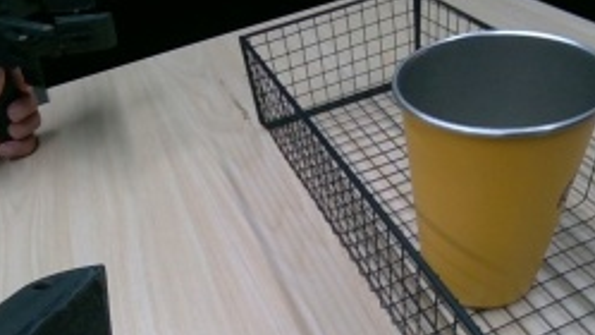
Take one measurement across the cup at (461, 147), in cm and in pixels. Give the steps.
Physical size ≈ 7.0 cm
Edges: (404, 123), (564, 193)
Apparent size = √((564 - 404)² + (193 - 123)²) = 175 px
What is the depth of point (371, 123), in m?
0.41
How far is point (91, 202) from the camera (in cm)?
38.8
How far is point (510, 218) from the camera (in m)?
0.21
